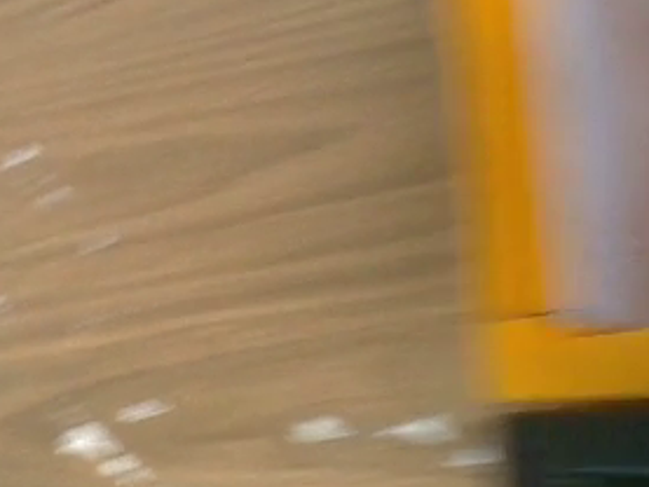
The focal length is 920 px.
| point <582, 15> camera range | 16.3 cm. |
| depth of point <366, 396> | 21.9 cm. |
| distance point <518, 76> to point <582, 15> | 1.4 cm. |
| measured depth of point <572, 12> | 16.3 cm. |
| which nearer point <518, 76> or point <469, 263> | Point <518, 76>. |
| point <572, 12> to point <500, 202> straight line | 3.4 cm. |
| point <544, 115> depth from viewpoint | 16.5 cm. |
